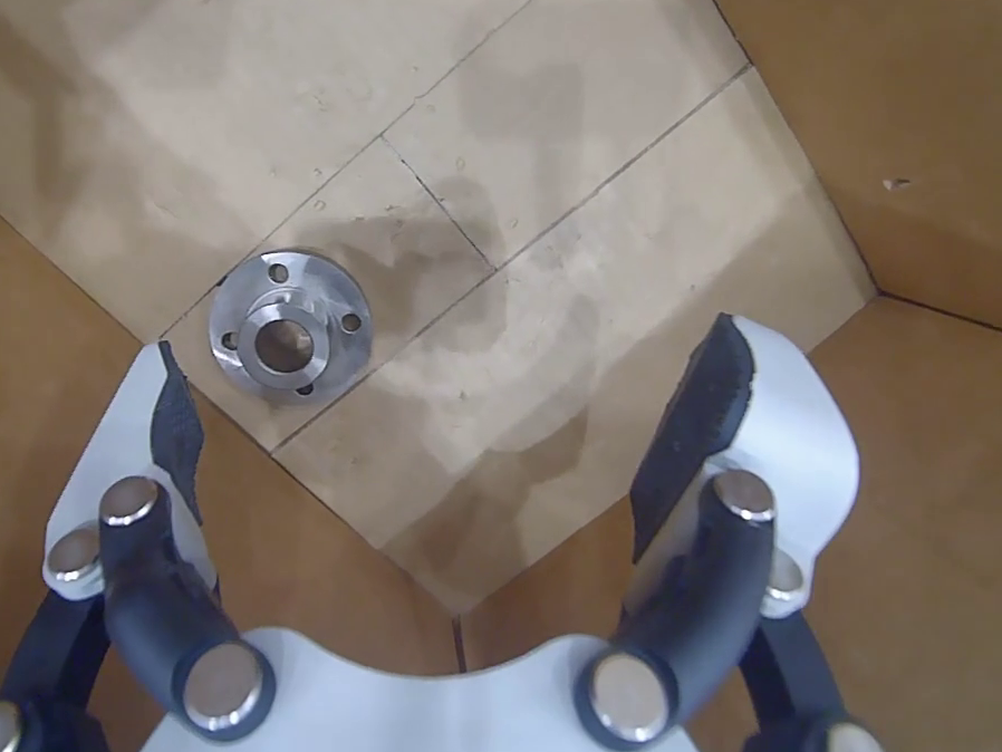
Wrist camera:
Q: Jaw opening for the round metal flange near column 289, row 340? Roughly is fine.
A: About 6 cm.
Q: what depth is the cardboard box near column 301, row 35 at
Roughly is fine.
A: About 16 cm.
